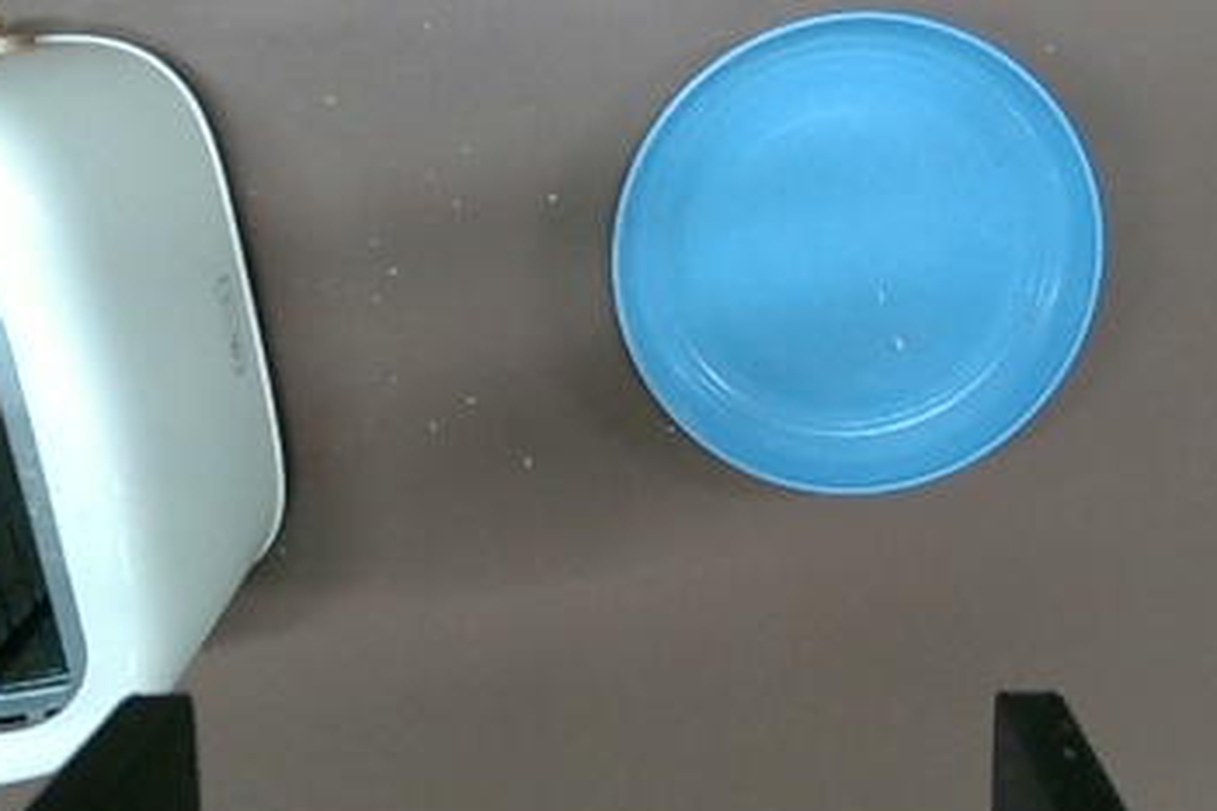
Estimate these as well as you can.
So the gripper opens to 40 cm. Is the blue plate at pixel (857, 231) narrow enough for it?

yes

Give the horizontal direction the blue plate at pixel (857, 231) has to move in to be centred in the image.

left

